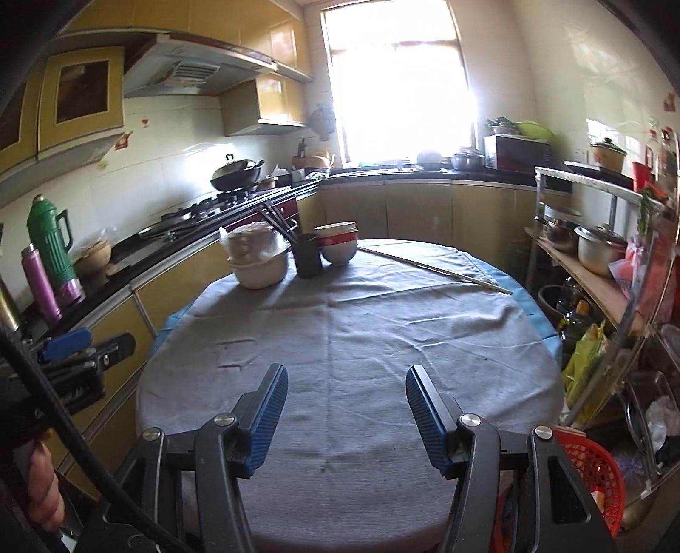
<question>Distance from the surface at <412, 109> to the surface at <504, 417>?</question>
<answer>2.229 m.</answer>
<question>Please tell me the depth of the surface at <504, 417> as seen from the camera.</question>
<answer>0.259 m.</answer>
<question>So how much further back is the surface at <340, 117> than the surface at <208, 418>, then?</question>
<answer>1.512 m.</answer>
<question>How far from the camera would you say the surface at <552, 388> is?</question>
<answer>0.268 m.</answer>
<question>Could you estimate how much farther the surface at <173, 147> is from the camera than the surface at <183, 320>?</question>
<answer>0.481 m.</answer>
